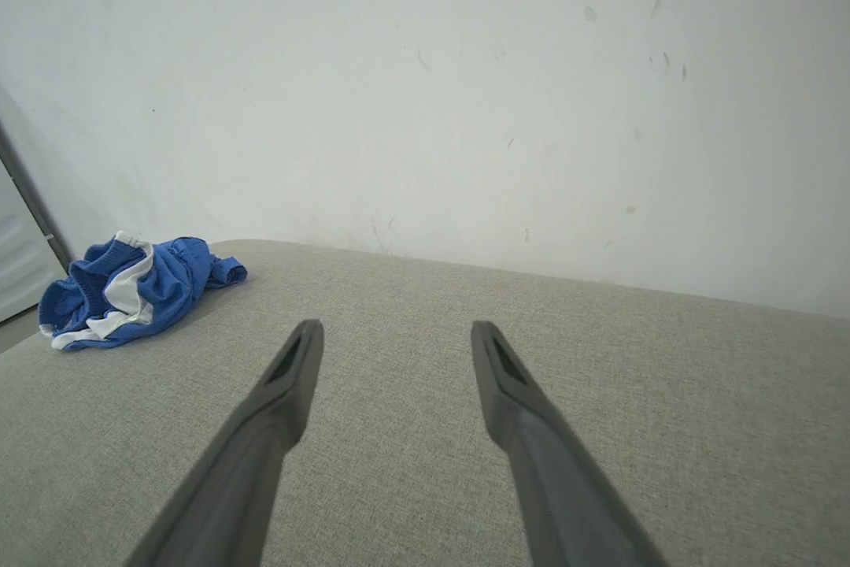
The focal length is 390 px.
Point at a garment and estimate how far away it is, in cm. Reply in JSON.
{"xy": [133, 288], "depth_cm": 37.0}
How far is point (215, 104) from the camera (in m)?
0.726
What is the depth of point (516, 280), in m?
0.426
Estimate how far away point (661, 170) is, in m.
0.436
